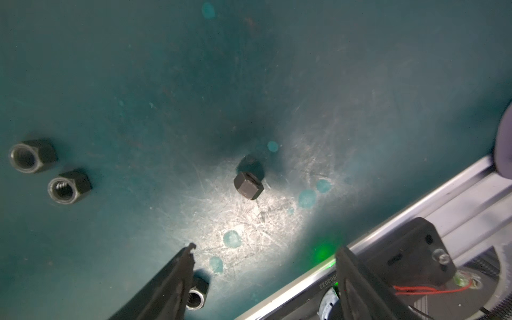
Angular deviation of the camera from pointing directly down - 13 deg
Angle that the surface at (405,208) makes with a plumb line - 90 deg
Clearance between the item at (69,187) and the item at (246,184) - 11.7 cm
